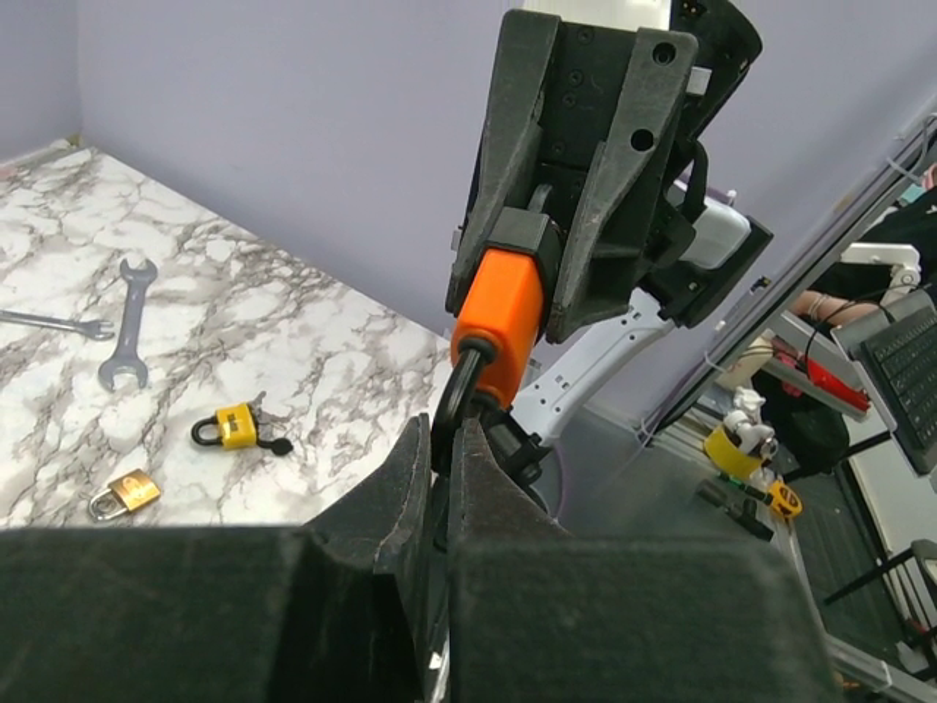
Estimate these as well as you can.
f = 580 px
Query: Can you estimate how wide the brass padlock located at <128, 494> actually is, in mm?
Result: 36 mm
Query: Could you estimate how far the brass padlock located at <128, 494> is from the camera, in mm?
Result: 548 mm
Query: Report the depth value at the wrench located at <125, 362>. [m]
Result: 0.654 m
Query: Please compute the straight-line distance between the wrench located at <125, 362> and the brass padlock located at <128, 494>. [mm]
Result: 178 mm
